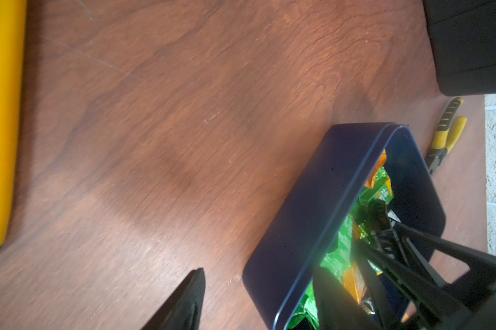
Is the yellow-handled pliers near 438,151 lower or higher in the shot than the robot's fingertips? higher
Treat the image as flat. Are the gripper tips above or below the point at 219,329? above
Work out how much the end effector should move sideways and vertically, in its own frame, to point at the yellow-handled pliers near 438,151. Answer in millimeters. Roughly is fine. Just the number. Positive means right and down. [278, 21]
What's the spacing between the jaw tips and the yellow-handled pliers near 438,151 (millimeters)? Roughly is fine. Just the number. 348
